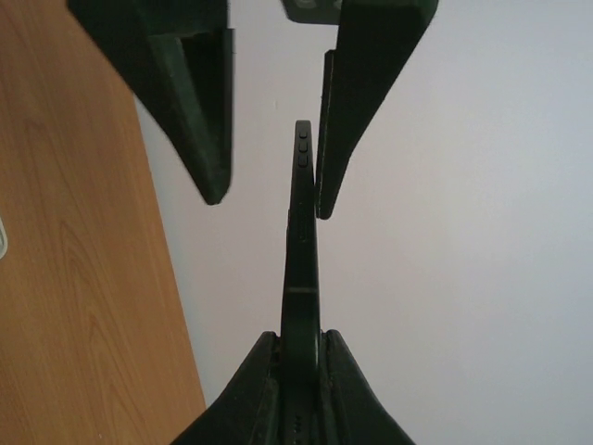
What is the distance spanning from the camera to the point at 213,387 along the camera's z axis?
578mm

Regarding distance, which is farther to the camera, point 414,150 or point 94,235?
point 414,150

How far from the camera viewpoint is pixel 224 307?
0.553 m

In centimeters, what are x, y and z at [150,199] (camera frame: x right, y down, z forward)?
(-20.3, -2.9, 50.3)

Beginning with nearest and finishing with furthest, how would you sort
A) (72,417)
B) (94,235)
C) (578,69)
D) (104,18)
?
1. (104,18)
2. (72,417)
3. (94,235)
4. (578,69)

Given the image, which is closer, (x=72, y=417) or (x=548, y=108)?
(x=72, y=417)

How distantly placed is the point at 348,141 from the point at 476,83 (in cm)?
46.1

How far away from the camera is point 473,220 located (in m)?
0.504

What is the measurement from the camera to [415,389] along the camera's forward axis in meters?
0.555

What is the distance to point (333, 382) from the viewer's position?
0.065m

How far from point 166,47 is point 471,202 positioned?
0.491 metres

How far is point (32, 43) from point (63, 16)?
7.2cm

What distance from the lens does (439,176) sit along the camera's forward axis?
1.631 ft

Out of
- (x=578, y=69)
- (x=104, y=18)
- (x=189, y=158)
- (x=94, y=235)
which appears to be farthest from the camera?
(x=578, y=69)

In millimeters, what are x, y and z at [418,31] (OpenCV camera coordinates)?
(26, -41, 77)

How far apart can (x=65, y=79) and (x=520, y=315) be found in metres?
0.647

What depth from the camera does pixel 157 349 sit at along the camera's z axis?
1.503 feet

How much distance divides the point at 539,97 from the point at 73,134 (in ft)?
1.833

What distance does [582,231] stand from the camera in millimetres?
494

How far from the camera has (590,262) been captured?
0.501m

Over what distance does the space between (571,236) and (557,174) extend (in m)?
0.090

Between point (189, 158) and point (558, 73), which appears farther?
point (558, 73)

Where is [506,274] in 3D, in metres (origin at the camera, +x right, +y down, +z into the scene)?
(0.300, 0.077, 0.513)
